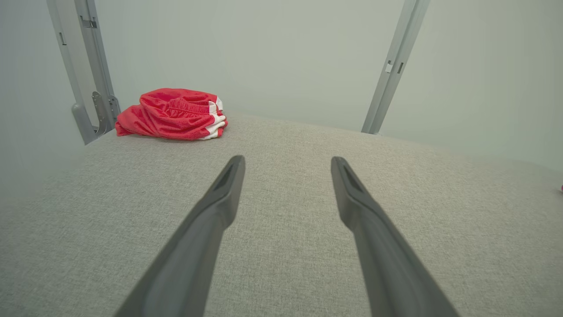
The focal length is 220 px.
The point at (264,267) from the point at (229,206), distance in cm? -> 14.7 cm
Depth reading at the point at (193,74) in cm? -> 75.0 cm
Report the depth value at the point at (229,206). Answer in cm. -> 8.2 cm
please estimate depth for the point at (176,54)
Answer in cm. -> 72.1 cm
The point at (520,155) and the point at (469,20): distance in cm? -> 60.4 cm
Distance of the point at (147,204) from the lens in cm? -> 24.1 cm
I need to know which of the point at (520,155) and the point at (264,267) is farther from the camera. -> The point at (520,155)
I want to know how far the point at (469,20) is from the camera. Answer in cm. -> 61.9 cm
